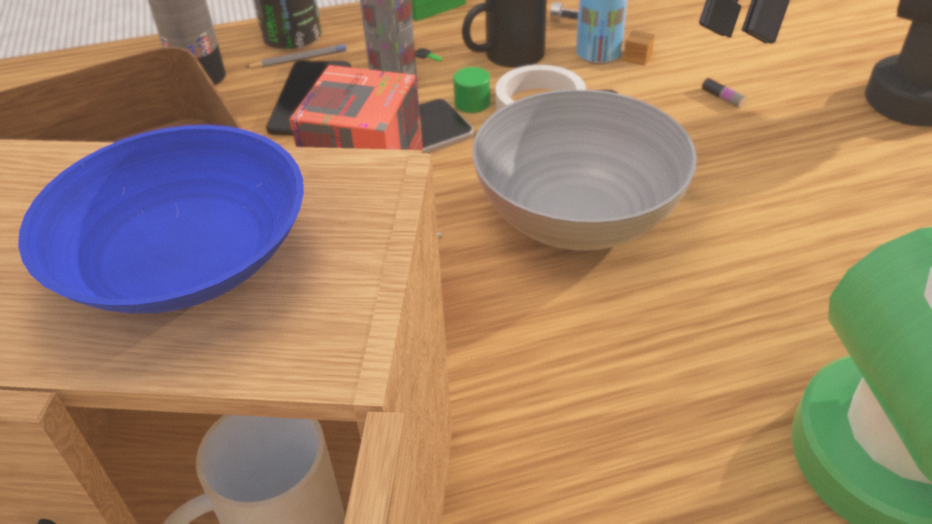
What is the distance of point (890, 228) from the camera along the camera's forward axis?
0.73 m

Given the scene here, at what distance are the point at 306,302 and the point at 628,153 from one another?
0.49 m

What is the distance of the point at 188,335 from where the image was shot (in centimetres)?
33.4

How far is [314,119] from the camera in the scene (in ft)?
1.76

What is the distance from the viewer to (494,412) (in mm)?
598

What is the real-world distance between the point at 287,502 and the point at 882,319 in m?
0.35

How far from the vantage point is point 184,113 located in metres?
0.88

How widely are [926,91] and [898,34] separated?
0.620 ft

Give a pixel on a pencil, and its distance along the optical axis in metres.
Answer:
[299,56], 0.967 metres

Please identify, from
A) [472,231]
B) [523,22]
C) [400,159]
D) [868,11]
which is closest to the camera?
[400,159]

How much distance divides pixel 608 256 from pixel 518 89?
0.28 metres

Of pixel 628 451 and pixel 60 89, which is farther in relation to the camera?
pixel 60 89

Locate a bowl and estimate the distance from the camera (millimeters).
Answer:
[583, 167], 787 millimeters

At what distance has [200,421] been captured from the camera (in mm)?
586

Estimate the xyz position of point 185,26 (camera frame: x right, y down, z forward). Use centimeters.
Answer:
(-30.3, -25.4, 87.7)

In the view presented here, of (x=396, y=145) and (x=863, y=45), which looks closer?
(x=396, y=145)

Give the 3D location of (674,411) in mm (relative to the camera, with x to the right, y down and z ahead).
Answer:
(152, 109, 593)

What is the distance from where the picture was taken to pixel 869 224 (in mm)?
732

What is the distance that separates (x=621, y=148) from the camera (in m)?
0.78
